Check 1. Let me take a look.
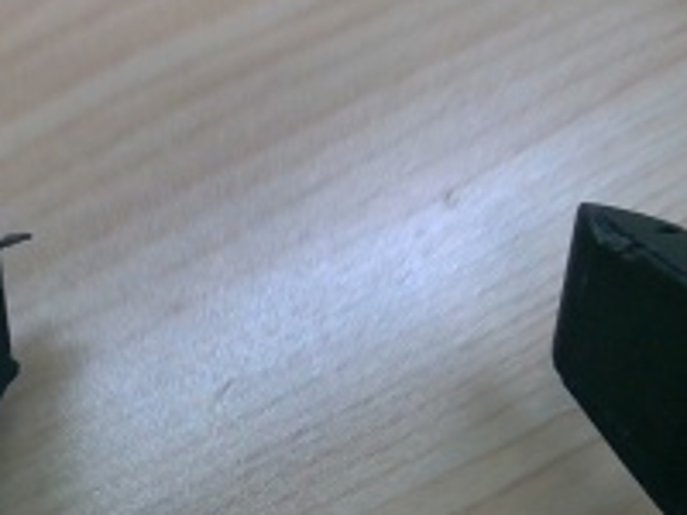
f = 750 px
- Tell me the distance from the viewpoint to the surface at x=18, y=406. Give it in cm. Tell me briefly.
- About 10.3 centimetres from the camera.
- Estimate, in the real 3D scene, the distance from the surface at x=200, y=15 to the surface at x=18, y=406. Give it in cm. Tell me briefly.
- 8.1 centimetres or so.
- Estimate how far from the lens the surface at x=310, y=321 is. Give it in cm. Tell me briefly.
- 11.7 centimetres.
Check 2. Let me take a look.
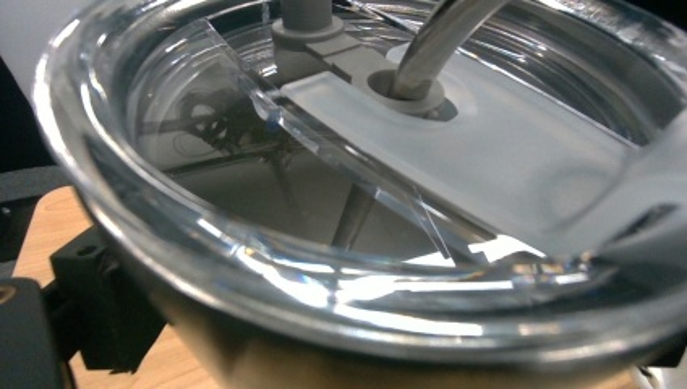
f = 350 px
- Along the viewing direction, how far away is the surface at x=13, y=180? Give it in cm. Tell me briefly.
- 134.0 centimetres or so.
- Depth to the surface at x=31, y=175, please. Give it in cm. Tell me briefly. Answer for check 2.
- About 136.5 centimetres.
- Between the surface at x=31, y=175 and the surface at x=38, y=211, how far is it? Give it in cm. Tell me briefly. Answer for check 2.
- ~132.0 centimetres
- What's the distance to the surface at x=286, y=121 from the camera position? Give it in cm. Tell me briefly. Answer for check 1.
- Approximately 13.3 centimetres.
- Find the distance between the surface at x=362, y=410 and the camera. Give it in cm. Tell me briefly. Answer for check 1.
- Close to 11.2 centimetres.
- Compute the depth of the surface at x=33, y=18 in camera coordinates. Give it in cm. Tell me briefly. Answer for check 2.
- 86.1 centimetres from the camera.
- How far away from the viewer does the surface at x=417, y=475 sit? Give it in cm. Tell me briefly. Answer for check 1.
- 10.9 centimetres from the camera.
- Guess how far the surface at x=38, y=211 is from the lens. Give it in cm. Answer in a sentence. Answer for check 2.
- That's 38.8 centimetres.
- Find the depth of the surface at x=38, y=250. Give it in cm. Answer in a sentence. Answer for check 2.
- I'd say 35.0 centimetres.
